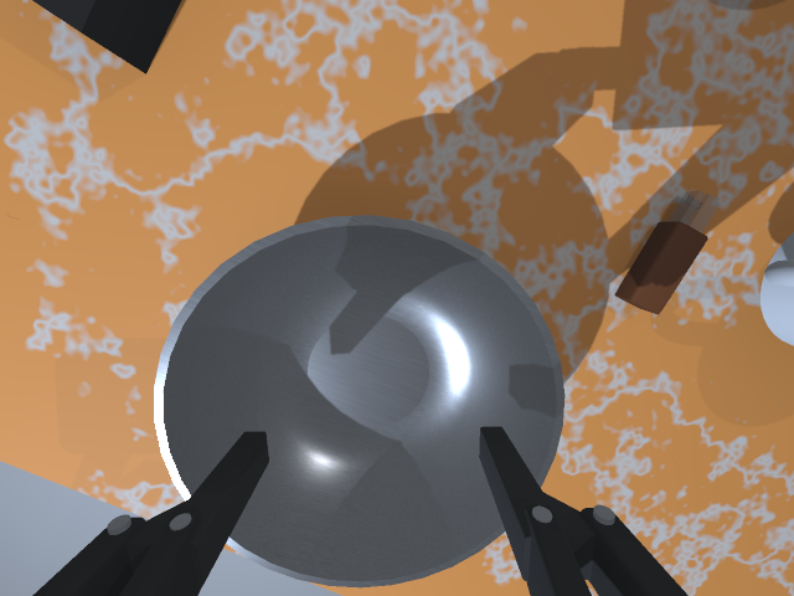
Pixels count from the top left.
<question>Looking down the gripper's axis, how far ahead of the tips is the plug located at (669, 253)? [centimeters]</question>
<answer>3.4</answer>
<question>Looking at the wrist camera feed, what's the up/down separation between the plug located at (669, 253) and the gripper's pointing line? [centimeters]</question>
<answer>6.7 up</answer>
<question>How far does the hand need to go straight ahead to be even with the spot at (563, 168)? [centimeters]</question>
<answer>4.5</answer>
<question>How far are the tips of the gripper jaws from the bowl located at (360, 395)? [centimeters]</question>
<answer>3.8</answer>
<question>What move do the gripper fingers need, in their own frame, to reach the spot at (292, 103)? [centimeters]</question>
<answer>3.3 left, 12.6 up and 4.0 forward</answer>
<question>How far ahead along the tool axis is the spot at (746, 15) from the TCP? [centimeters]</question>
<answer>4.8</answer>
<question>Vertical offset of the spot at (563, 168) w.r.t. gripper axis, end-effector frame. [centimeters]</question>
<answer>10.3 up</answer>
<question>To center the gripper's aim on the spot at (746, 15), which vertical direction in the camera picture?</question>
<answer>up</answer>
